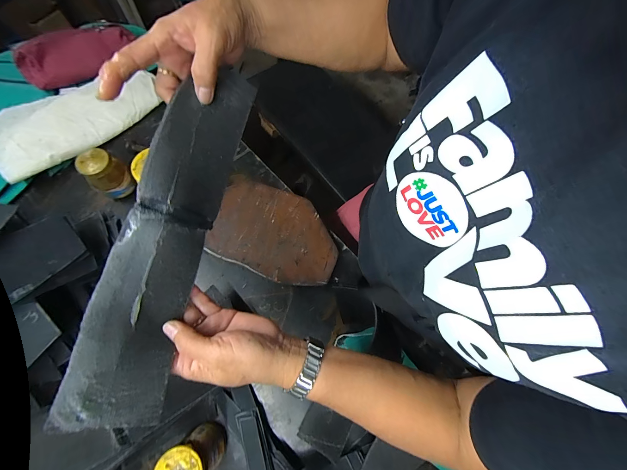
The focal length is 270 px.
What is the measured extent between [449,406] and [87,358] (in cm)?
32.6

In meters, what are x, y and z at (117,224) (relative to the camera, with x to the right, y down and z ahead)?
(-0.381, -0.021, 0.528)

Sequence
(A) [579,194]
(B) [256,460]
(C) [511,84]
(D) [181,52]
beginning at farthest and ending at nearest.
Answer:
1. (B) [256,460]
2. (D) [181,52]
3. (C) [511,84]
4. (A) [579,194]

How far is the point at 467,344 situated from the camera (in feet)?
0.710

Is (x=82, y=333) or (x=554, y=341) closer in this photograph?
(x=554, y=341)

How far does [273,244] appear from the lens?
51.2cm

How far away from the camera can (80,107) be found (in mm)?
571

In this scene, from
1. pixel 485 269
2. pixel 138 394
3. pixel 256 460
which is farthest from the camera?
pixel 256 460

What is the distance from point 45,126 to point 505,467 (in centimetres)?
86.8

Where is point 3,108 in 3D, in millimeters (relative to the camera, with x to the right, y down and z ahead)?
(-624, -255, 546)

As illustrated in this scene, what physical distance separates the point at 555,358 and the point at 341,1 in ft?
1.275

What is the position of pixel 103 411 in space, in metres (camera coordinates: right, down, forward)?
(-0.158, 0.134, 0.205)

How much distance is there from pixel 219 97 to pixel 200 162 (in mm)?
72

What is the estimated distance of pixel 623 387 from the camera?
139 mm

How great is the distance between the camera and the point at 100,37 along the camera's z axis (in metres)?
0.581

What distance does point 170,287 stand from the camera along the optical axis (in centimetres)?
26.2

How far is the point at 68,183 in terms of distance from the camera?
0.552 m

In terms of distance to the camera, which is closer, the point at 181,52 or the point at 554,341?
the point at 554,341

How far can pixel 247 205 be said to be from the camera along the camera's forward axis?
0.540m

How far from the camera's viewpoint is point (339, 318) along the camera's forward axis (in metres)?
0.496

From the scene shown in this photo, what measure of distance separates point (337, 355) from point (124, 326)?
0.202 meters

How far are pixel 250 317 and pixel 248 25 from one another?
1.018 ft
